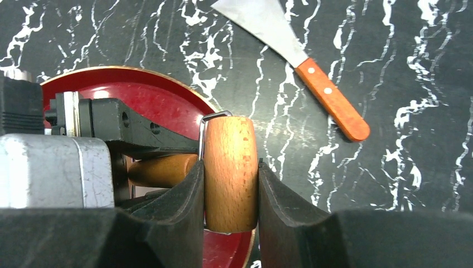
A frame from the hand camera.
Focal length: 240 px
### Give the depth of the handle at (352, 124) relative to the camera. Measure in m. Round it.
approx. 0.28 meters

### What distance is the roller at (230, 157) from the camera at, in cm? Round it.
approx. 13 centimeters

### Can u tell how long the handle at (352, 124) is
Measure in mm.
approx. 113 millimeters

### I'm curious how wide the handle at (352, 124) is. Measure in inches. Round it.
approx. 1 inch

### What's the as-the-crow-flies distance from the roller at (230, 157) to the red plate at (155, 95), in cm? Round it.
approx. 19 centimeters

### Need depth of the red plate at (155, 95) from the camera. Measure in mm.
approx. 280 millimeters

